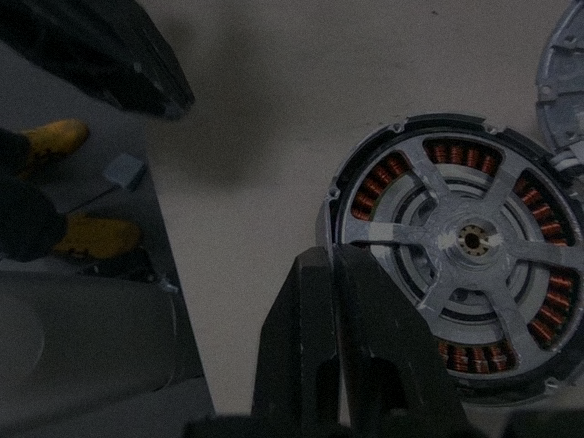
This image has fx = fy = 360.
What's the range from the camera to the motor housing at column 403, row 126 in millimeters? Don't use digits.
one hundred twenty-one millimetres
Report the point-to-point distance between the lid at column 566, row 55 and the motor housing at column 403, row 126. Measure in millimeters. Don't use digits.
sixty millimetres
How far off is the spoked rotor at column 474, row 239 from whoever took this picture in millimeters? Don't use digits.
one hundred fourteen millimetres
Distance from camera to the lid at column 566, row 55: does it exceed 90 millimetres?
yes
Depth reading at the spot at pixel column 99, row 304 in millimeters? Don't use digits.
two hundred twenty-three millimetres
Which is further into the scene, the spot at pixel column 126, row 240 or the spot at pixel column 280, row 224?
the spot at pixel column 126, row 240
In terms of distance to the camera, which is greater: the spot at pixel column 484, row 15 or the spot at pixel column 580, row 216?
the spot at pixel column 484, row 15
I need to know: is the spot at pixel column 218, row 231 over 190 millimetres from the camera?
no
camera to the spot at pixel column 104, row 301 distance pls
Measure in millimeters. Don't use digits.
two hundred twenty-eight millimetres
